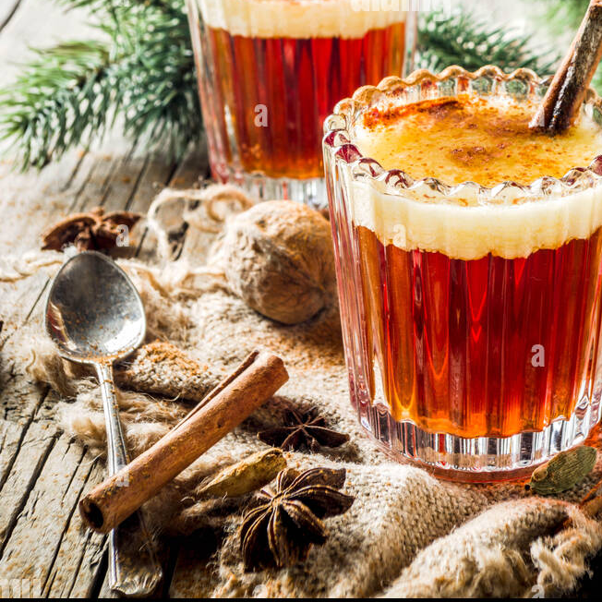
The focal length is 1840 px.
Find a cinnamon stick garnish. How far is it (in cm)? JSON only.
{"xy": [182, 443], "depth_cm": 47.3}
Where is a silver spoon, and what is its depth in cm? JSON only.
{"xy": [99, 343], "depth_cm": 51.5}
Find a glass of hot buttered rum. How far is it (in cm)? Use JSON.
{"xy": [477, 263], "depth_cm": 46.5}
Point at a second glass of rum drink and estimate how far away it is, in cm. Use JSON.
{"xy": [293, 42], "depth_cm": 58.8}
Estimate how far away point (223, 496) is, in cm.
46.9
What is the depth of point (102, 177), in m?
0.643
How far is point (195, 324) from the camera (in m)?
0.544
